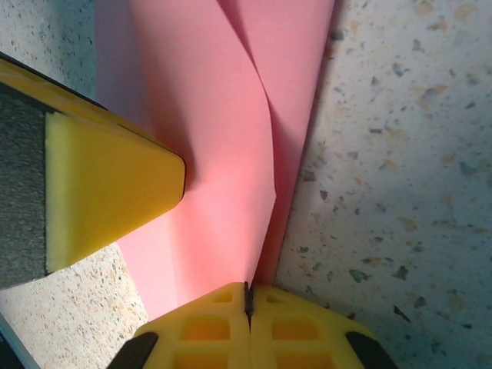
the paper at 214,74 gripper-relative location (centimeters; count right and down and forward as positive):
-1, -6, 2
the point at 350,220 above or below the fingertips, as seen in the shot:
above
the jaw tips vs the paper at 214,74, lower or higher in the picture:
lower
